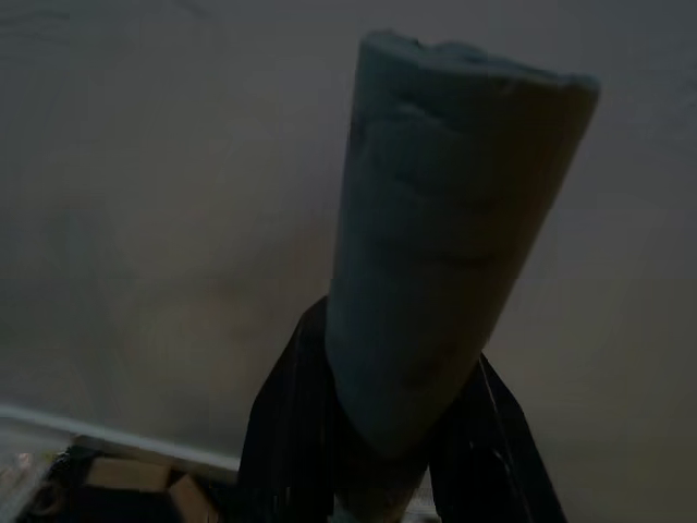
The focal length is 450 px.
<question>nearer the camera? point column 391, row 435 or point column 45, row 474
Answer in a sentence.</question>
<answer>Comparing how far point column 391, row 435 and point column 45, row 474 are from the camera, the nearer is point column 391, row 435.</answer>
<question>Where along the depth axis is point column 457, row 340, counting from the camera (centimeters)? A rough figure will do. Answer in a sentence.</question>
<answer>Point column 457, row 340 has a depth from the camera of 6 cm.</answer>
<question>Looking at this photo, is point column 157, row 442 or point column 481, row 367 farther from where the picture was taken? Answer in a sentence.</question>
<answer>Between point column 157, row 442 and point column 481, row 367, the one lying at greater depth is point column 157, row 442.</answer>
